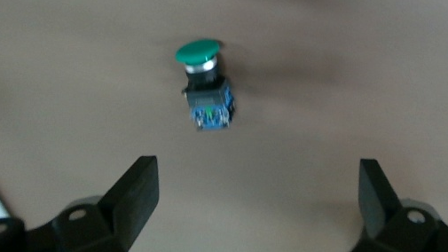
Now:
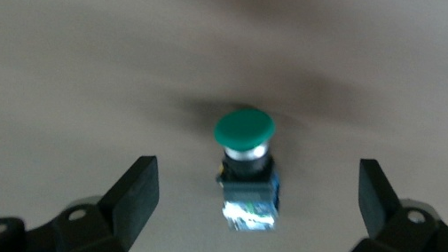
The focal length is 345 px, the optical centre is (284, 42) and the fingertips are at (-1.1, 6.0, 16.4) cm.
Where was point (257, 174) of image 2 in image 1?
[210, 83]
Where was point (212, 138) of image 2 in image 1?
[174, 59]
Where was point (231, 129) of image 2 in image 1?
[188, 51]
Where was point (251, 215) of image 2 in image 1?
[210, 117]
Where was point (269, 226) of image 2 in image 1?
[225, 125]
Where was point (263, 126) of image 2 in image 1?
[211, 47]
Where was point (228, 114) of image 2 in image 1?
[190, 43]
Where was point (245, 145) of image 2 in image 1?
[197, 60]
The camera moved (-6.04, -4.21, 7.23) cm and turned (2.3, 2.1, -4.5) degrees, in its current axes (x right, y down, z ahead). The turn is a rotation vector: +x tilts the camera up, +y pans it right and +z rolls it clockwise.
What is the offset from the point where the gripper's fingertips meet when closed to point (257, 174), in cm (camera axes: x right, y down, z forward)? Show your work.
In image 1: (210, 83)
Lens distortion: small
With the camera's turn undone = (210, 83) rotated by (-2.3, -2.1, 4.5) degrees = (193, 91)
Shift in y = 91 - 174 = -83 px
Pixels from centre = 91 - 42 = 49 px
Depth = (focal length · move down - pixels from centre · move ahead) / shift = (345 · (-4.21) - 49 · 7.23) / (-83) = (-1452.45 - 354.27) / (-83) = -1806.72 / (-83) = 21.8 cm
Right of the camera = (x - centre x) · depth / focal length = (257 - 284) · 21.8 / 345 = -1.7 cm
Down from the camera = (y - centre y) · depth / focal length = (174 - 42) · 21.8 / 345 = 8.3 cm
From the fingertips = (right, down, depth) - fingertips = (-1.7, 8.3, 21.8) - (-1.1, 6.0, 16.4) = (-0.6, 2.3, 5.4) cm
Is that point where the fingertips would close? no
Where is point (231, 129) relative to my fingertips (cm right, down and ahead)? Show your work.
In image 1: (188, 51)
Lens distortion: small
With the camera's turn undone = (188, 51) rotated by (-2.3, -2.1, 4.5) degrees = (173, 57)
Shift in y = 57 - 129 = -72 px
Pixels from centre = 57 - 42 = 15 px
Depth = (focal length · move down - pixels from centre · move ahead) / shift = (345 · (-4.21) - 15 · 7.23) / (-72) = (-1452.45 - 108.45) / (-72) = -1560.9 / (-72) = 21.7 cm
Right of the camera = (x - centre x) · depth / focal length = (231 - 284) · 21.7 / 345 = -3.3 cm
Down from the camera = (y - centre y) · depth / focal length = (129 - 42) · 21.7 / 345 = 5.5 cm
From the fingertips = (right, down, depth) - fingertips = (-3.3, 5.5, 21.7) - (-1.1, 6.0, 16.4) = (-2.2, -0.5, 5.3) cm
Is that point where the fingertips would close? no
